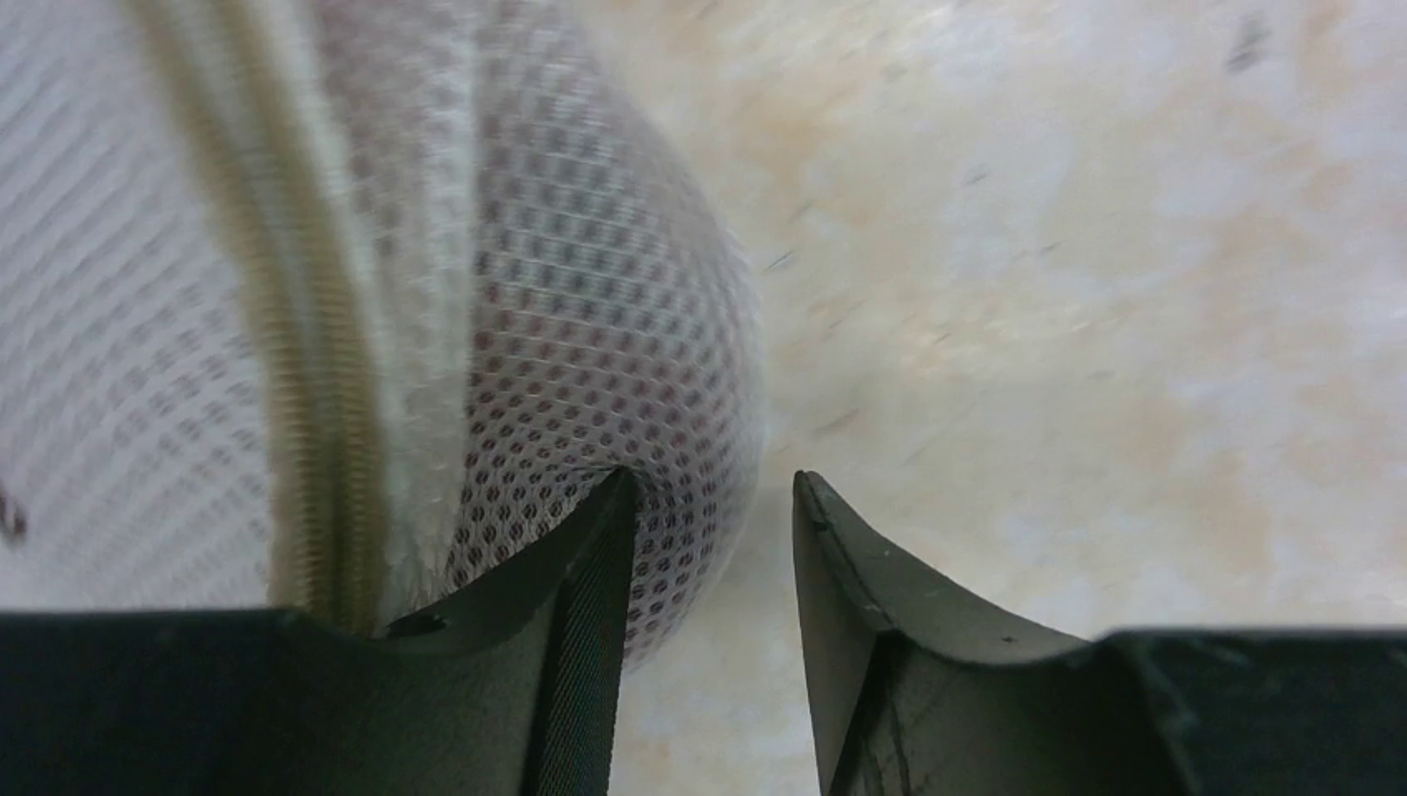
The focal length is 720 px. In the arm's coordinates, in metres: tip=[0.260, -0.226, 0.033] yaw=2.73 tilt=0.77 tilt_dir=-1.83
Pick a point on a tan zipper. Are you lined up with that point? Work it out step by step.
Tan zipper: pixel (236, 67)
Where the gripper would land if lowered straight down: (727, 472)
Gap right in the picture ≈ -0.113 m
Gap up in the picture ≈ 0.094 m
Picture right, in the arm's axes = (cos(yaw), sin(yaw)) = (cos(2.73), sin(2.73)) = (-0.916, 0.400)
Picture up, in the arm's axes = (-sin(yaw), cos(yaw)) = (-0.400, -0.916)
Move = gap right × picture right + gap up × picture up = -0.113 × (-0.916, 0.400) + 0.094 × (-0.400, -0.916) = (0.066, -0.131) m
Target = tip + move = (0.260, -0.226) + (0.066, -0.131) = (0.326, -0.357) m
Distance to move = √(0.066² + (-0.131)²) = 0.147 m
Lined up (within 0.02 m)? 0.147 ≥ 0.02, so no
